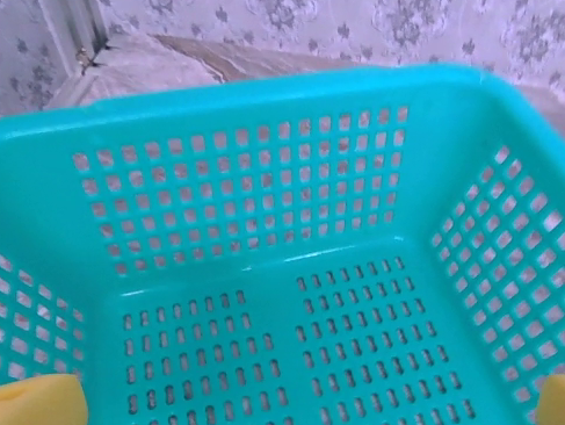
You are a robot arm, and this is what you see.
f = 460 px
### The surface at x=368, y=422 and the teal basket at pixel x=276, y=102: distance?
6.3 inches

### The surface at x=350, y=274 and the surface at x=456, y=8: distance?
10.5 inches

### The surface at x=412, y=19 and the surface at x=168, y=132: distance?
11.4 inches

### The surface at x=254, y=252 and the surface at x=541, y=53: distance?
13.0 inches

